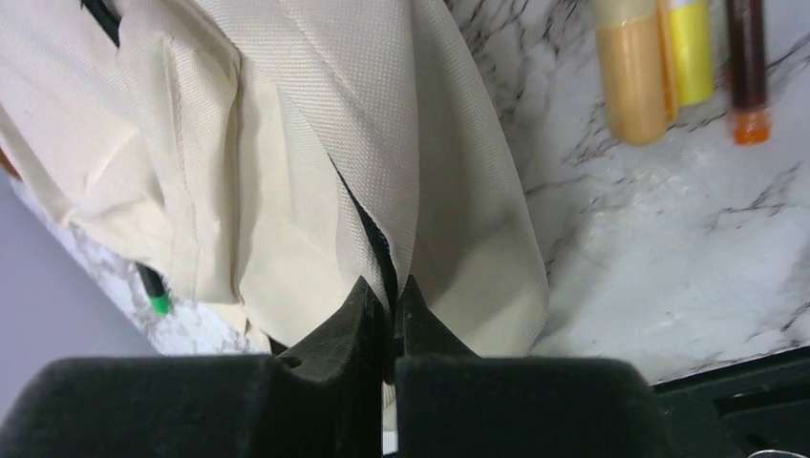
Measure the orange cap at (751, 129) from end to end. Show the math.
True size ≈ 1.0 cm
Opposite edges: (749, 112), (753, 144)
Size in pixels = √((753 - 749)² + (144 - 112)²) = 32 px
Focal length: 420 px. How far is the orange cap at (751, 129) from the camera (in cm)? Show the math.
Depth = focal length · true size / size in pixels = 420 · 1.0 / 32 = 13.1 cm
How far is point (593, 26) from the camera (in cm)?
14.7
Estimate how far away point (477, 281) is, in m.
0.20
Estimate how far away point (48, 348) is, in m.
0.70
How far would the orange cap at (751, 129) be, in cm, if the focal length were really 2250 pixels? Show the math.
Depth = focal length · true size / size in pixels = 2250 · 1.0 / 32 = 70.3 cm
